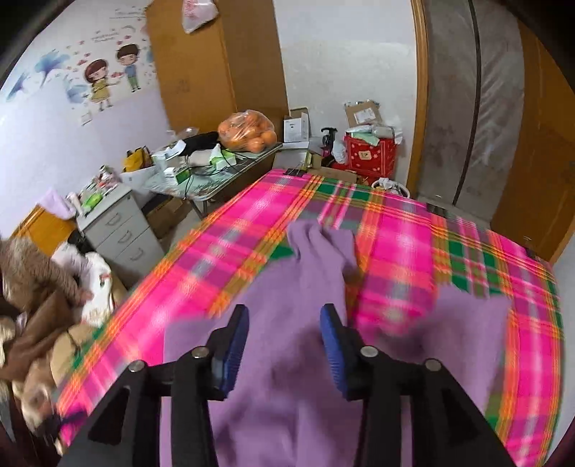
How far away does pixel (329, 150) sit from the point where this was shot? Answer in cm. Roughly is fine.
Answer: Looks like 144 centimetres.
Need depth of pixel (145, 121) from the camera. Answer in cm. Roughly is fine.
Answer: Maybe 125 centimetres.
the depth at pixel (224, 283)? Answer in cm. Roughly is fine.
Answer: Around 30 centimetres.
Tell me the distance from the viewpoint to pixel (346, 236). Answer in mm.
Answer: I'd say 321 millimetres.
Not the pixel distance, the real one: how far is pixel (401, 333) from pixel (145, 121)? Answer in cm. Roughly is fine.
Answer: Approximately 196 centimetres.
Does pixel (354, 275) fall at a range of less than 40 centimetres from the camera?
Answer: yes
